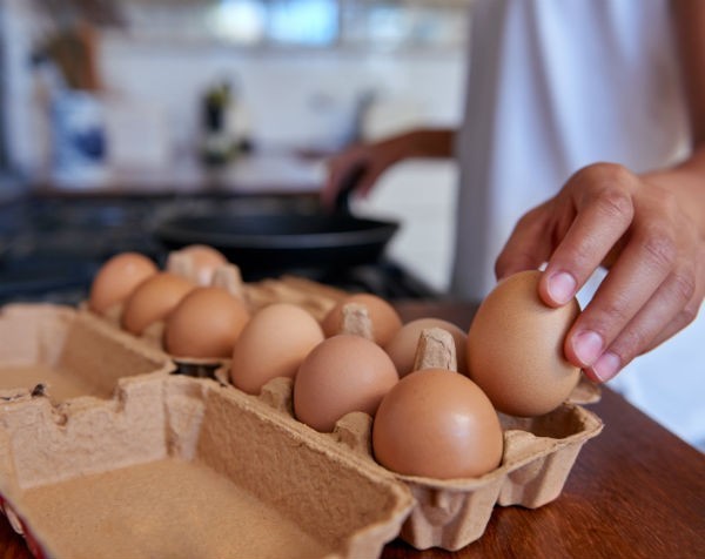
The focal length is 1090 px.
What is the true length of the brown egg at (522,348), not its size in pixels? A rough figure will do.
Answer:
6cm
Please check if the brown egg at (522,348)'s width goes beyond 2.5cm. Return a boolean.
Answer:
true
